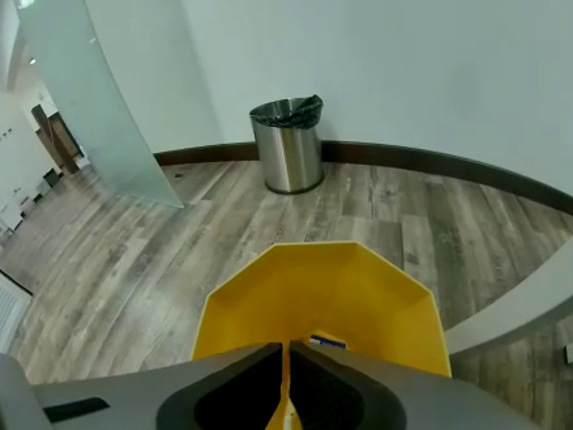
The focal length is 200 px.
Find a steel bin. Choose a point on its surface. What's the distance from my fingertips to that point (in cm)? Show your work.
Where the fingertips would meet: at (274, 337), depth ≈ 10.7 cm
Steel bin: at (290, 144), depth ≈ 59.5 cm
Forward = object depth − fingertip depth = 59.5 − 10.7 = 48.8 cm
Right of the fingertips ≈ 1.9 cm
Down from the fingertips ≈ -37.7 cm
Distance = √(forward² + right² + down²) = √(48.8² + 1.9² + (-37.7)²) = 61.7 cm
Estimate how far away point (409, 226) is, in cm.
57.0
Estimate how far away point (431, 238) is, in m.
0.530
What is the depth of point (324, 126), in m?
0.745
